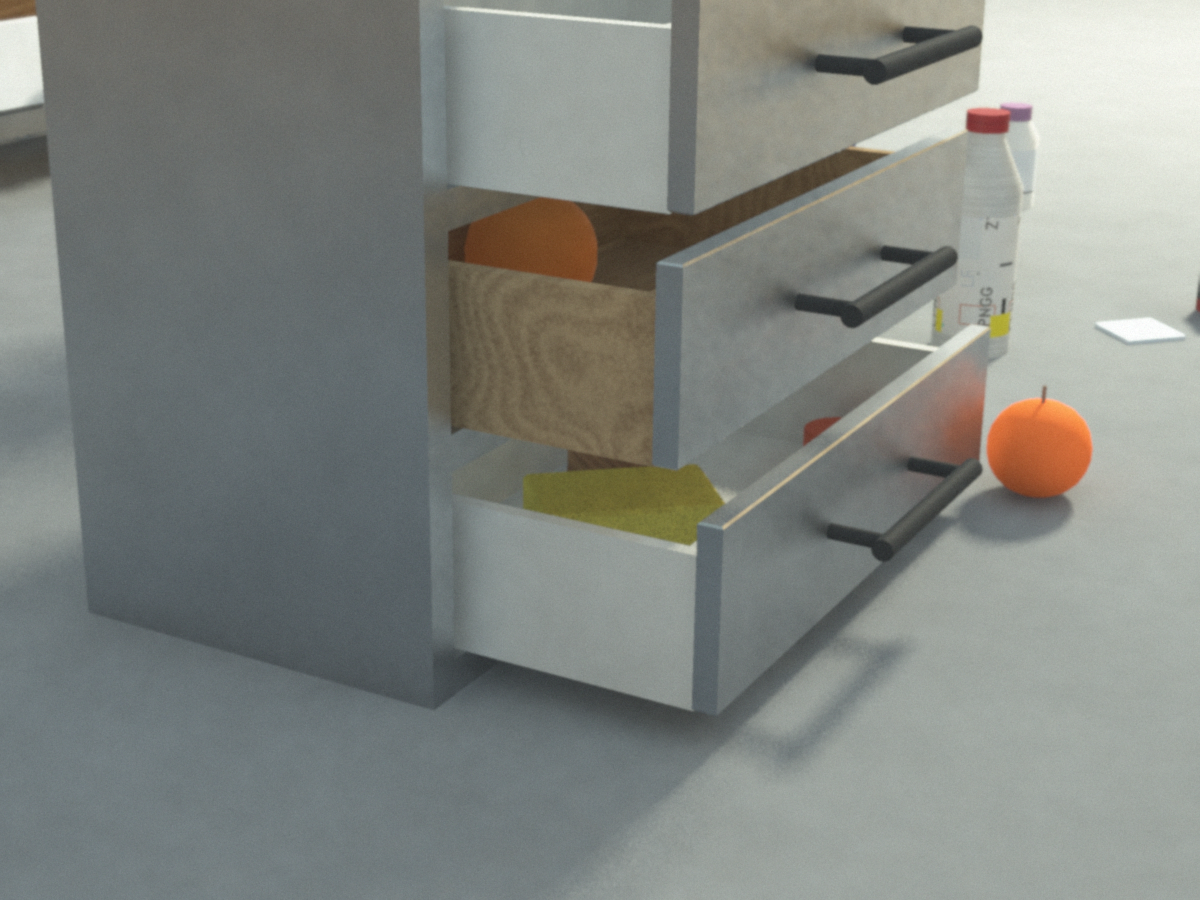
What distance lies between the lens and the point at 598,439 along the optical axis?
0.820 meters

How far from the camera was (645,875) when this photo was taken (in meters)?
0.748

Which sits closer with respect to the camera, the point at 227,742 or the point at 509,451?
the point at 227,742

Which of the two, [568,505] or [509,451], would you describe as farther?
[509,451]

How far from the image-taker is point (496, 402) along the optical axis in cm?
84.0

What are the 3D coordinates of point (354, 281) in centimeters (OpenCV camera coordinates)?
(-10.4, -7.1, 82.2)

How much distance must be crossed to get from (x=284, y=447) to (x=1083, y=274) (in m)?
0.922

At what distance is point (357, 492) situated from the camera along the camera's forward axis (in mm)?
856

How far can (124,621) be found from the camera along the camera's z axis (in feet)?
3.133

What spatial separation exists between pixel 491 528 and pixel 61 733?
0.207 meters

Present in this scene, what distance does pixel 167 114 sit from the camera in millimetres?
846

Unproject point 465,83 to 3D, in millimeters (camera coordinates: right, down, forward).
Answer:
(-55, -151, 800)

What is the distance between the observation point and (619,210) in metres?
1.163

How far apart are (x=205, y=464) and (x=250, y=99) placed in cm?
17.5

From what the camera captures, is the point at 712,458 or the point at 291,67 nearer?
the point at 291,67

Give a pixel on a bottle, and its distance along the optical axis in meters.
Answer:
(985, 237), 1.350 meters

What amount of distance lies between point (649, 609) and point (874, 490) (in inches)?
6.90

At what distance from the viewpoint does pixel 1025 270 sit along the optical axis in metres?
1.614
